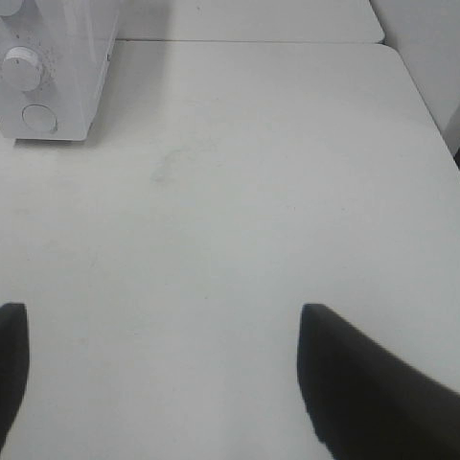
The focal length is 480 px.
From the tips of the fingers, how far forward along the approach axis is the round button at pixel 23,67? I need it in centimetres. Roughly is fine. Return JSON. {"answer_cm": 36}
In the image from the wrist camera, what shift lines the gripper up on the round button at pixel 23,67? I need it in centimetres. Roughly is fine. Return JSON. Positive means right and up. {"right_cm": -12, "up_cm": 4}
